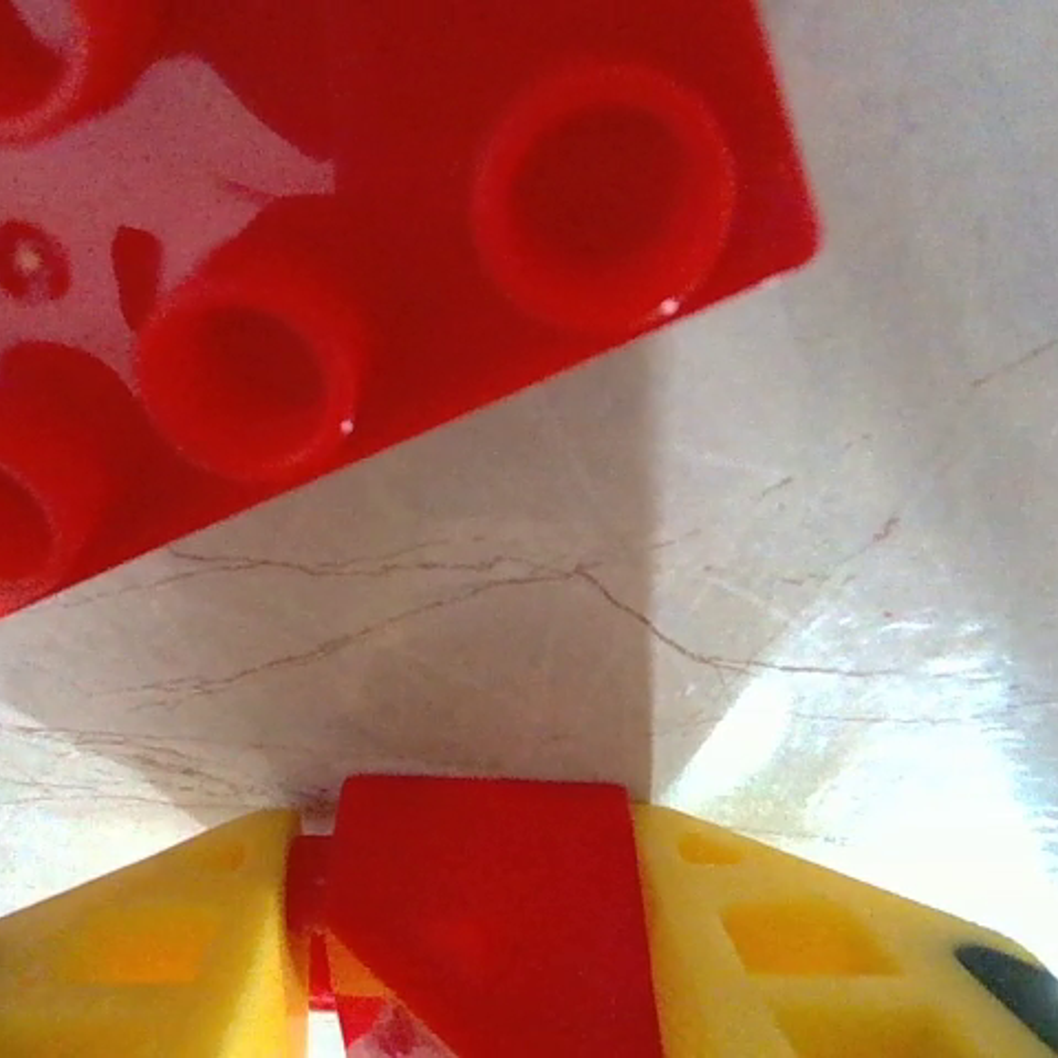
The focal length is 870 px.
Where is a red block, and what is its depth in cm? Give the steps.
Location: (486, 893)
Edges: (327, 916), (644, 916)
Size in pixels = 644 − 327 = 317 px
True size ≈ 2.7 cm
Depth = focal length × true size / size in pixels = 870 × 2.7 / 317 = 7.4 cm
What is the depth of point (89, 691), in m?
0.08
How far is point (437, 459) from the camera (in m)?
0.07
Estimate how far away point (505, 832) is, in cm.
8.1
